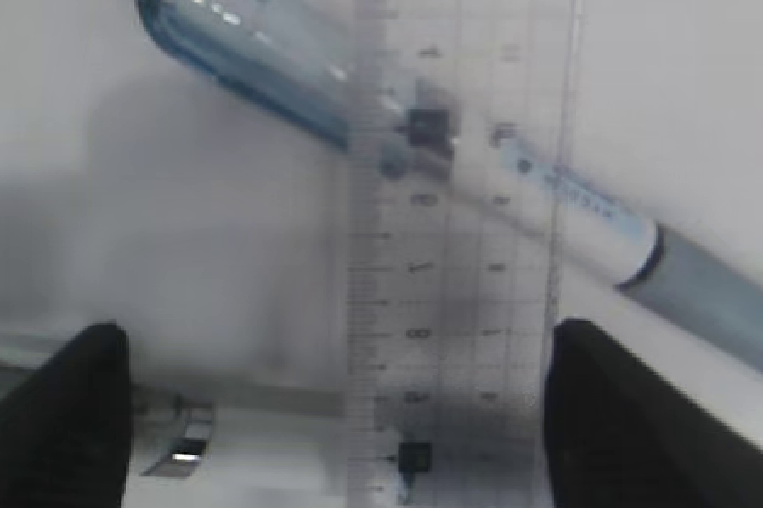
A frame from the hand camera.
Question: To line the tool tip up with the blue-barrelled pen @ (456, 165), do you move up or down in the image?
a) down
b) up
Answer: b)

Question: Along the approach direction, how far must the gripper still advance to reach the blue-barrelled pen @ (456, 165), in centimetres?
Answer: 0.5 cm

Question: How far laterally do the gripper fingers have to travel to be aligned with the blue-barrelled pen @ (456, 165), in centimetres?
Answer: right: 1.6 cm

